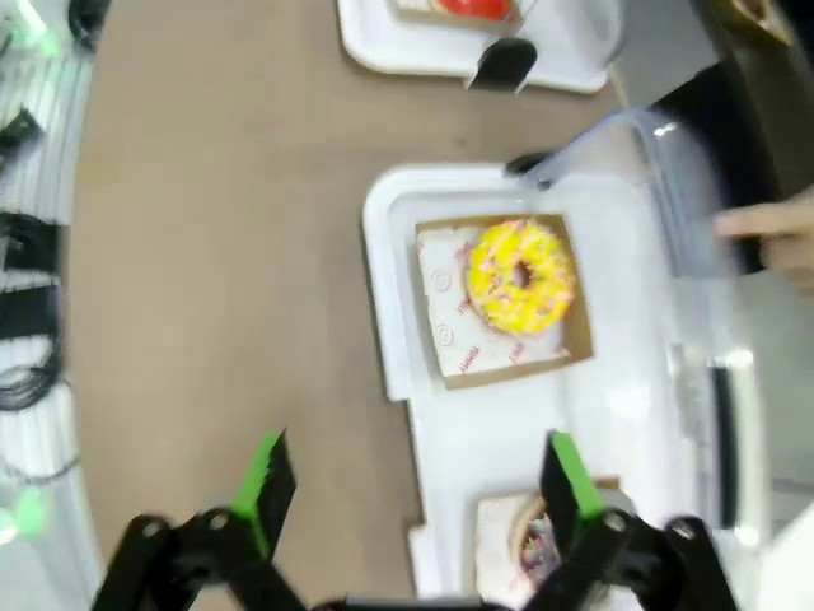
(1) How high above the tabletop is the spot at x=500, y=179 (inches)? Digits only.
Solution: 1.1
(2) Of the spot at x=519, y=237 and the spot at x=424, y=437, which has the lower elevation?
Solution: spot at x=424, y=437
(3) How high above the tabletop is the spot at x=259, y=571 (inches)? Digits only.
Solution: 10.5
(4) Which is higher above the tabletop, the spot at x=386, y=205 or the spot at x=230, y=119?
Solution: spot at x=386, y=205
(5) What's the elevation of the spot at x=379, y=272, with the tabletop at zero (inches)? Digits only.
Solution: 1.1
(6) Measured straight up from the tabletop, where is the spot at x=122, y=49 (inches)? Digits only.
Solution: 0.0
